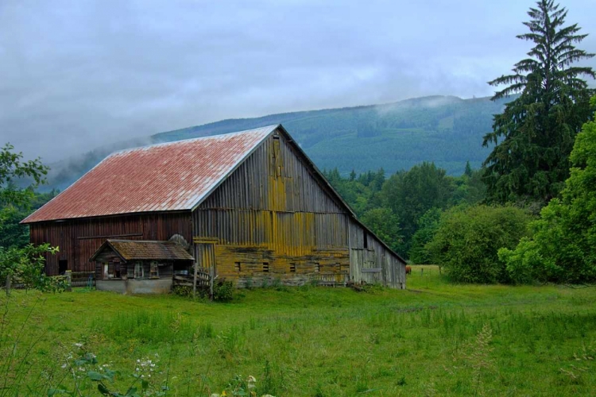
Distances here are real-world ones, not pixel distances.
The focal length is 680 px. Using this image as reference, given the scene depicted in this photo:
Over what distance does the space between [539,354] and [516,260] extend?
6.04 metres

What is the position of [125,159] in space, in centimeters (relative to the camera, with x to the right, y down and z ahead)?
(-1263, -283, 5022)

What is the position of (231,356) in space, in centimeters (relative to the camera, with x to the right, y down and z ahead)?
(-153, 366, 1577)

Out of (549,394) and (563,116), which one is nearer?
(549,394)

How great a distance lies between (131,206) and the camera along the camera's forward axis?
40.6 metres

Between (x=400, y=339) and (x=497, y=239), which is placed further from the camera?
(x=497, y=239)

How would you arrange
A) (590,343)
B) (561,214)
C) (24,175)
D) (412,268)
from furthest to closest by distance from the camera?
(412,268) → (561,214) → (590,343) → (24,175)

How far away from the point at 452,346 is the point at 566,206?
21.8 feet

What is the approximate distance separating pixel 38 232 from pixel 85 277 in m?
8.31

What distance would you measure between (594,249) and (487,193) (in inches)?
1730

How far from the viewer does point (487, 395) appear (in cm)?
1198

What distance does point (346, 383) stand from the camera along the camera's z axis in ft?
43.9

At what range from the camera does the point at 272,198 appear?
42.1 metres

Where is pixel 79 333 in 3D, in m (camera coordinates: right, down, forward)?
(-6.32, 3.89, 19.73)

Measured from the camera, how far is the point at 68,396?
39.3 ft

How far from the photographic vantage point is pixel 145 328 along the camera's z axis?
779 inches

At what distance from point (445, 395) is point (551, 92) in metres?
51.7

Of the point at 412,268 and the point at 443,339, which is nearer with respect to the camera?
the point at 443,339

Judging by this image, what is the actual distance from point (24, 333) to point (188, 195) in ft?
67.4

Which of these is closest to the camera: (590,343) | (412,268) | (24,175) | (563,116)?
(24,175)

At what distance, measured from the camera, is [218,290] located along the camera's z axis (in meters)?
35.9

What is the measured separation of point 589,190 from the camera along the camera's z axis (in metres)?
19.7

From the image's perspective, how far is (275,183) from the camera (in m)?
42.3
